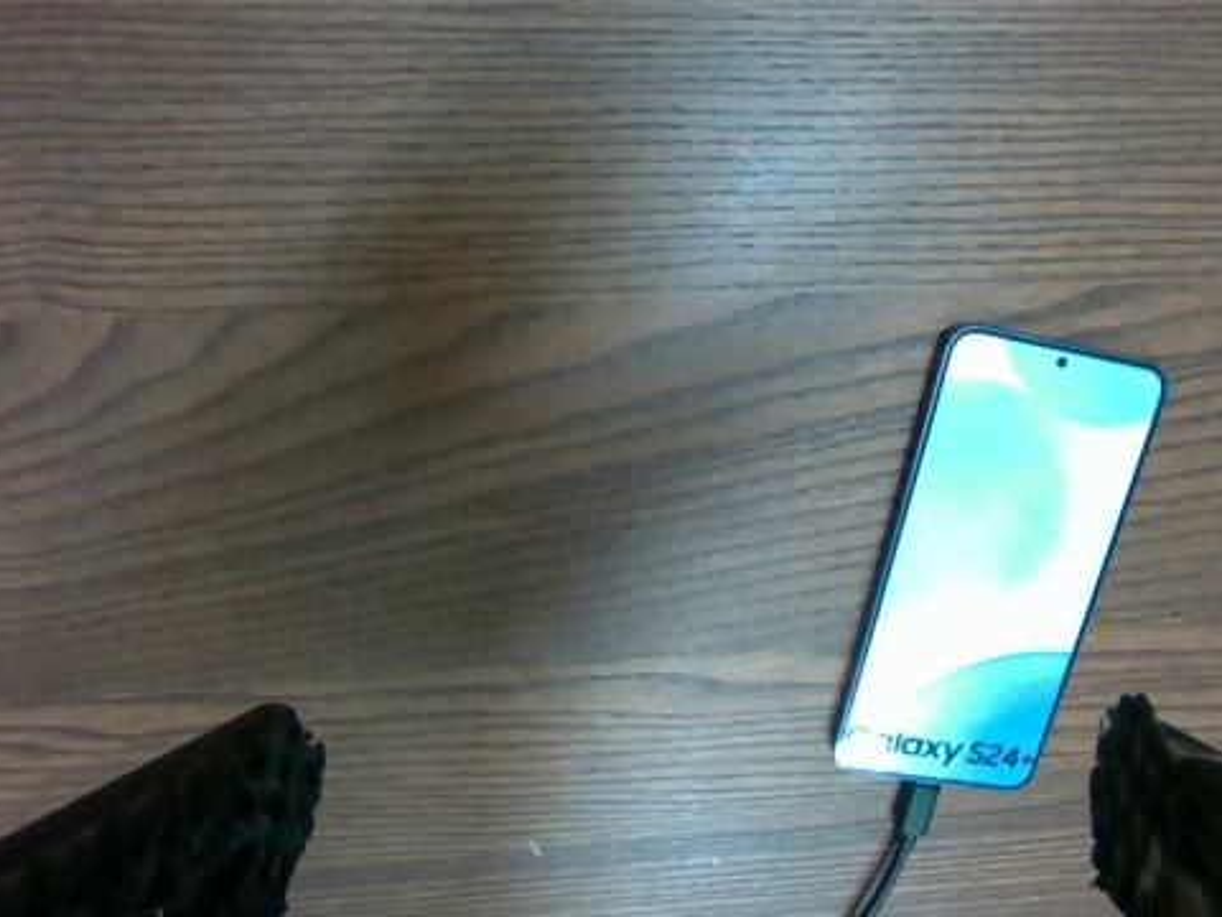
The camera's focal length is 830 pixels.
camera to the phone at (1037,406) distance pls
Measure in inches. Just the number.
10.3
